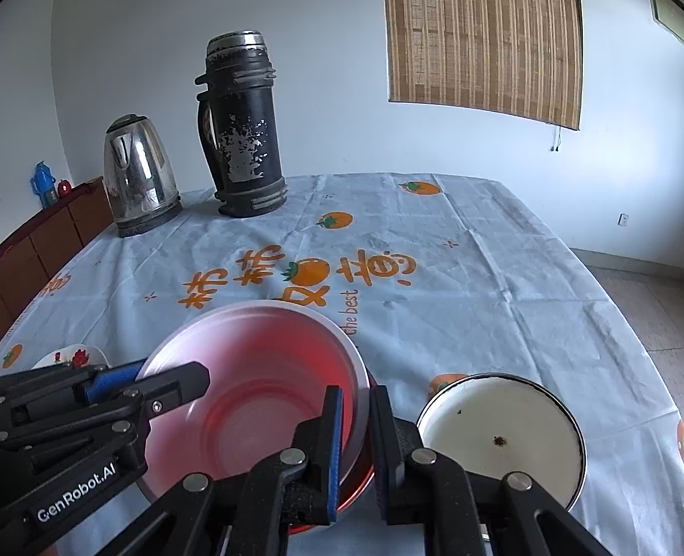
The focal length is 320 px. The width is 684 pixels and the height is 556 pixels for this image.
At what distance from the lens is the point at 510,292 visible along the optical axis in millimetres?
316

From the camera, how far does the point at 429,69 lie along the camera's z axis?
1.393 meters

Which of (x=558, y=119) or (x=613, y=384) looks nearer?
(x=613, y=384)

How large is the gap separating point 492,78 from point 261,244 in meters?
1.696

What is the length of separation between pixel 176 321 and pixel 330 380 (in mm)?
237

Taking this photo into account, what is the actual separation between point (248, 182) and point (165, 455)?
0.457 meters

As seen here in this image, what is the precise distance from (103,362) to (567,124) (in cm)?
217.9

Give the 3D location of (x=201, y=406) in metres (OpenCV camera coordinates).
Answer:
(-0.081, 0.070, 0.155)

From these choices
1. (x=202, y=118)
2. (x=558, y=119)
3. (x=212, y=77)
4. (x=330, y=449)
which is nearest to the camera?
(x=330, y=449)

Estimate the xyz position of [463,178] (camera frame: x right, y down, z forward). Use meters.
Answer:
(0.280, -0.241, 0.675)

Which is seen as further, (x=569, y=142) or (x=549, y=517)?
(x=569, y=142)

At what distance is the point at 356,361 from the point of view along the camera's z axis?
129 millimetres

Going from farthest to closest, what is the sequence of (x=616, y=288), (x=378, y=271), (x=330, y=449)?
(x=616, y=288)
(x=378, y=271)
(x=330, y=449)

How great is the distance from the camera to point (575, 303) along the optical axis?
0.955 feet

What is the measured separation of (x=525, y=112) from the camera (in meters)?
1.398

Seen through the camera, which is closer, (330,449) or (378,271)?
(330,449)

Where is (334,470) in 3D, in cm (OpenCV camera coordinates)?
(-0.2, 5.0, 7.1)

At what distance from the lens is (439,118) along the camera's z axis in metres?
1.515

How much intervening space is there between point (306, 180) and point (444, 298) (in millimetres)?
473

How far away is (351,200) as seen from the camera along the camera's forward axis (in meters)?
0.555

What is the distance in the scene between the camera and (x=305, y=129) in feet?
5.353

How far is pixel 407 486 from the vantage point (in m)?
0.066

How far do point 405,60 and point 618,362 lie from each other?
5.659 ft
